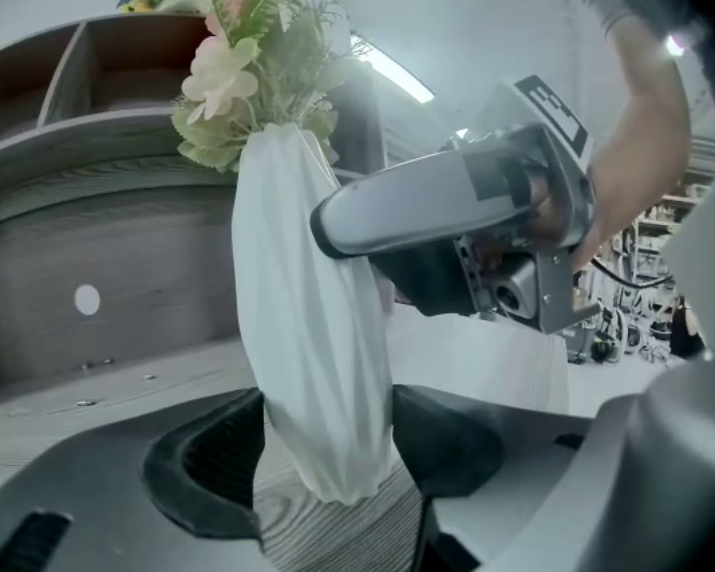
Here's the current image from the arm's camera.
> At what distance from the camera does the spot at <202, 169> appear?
0.248 m
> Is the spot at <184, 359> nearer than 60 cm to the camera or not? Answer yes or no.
Yes
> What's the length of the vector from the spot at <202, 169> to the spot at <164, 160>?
0.066 m
